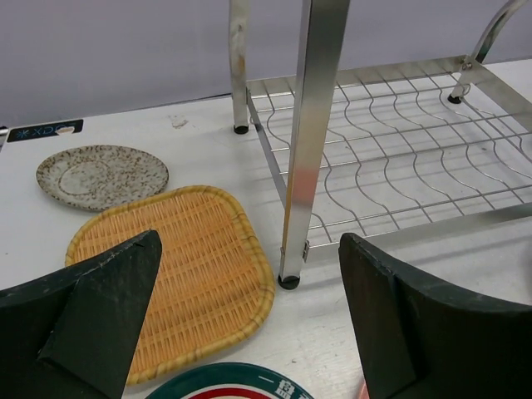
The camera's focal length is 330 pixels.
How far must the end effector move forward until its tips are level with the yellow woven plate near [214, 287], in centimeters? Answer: 6.1 cm.
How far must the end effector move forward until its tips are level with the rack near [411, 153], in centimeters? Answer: 28.0 cm.
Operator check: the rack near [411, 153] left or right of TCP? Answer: Right.
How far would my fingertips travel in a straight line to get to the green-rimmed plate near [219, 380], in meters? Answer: 0.186 m.
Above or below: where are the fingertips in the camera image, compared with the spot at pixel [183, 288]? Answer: Above.
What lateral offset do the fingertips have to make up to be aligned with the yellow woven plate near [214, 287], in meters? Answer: Left by 0.041 m.
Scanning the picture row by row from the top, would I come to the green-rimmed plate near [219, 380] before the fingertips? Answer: No.
